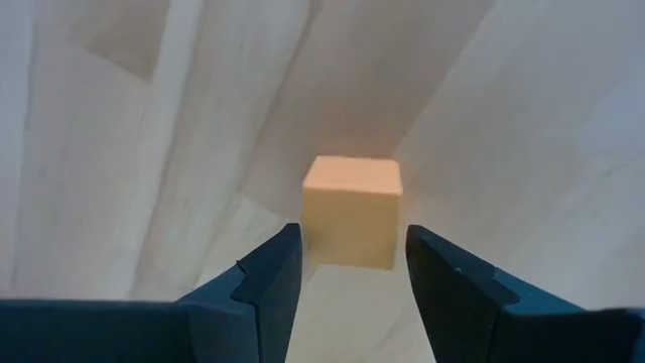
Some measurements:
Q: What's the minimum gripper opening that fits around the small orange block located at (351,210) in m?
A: 0.03 m.
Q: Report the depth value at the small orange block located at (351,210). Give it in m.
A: 0.10 m.
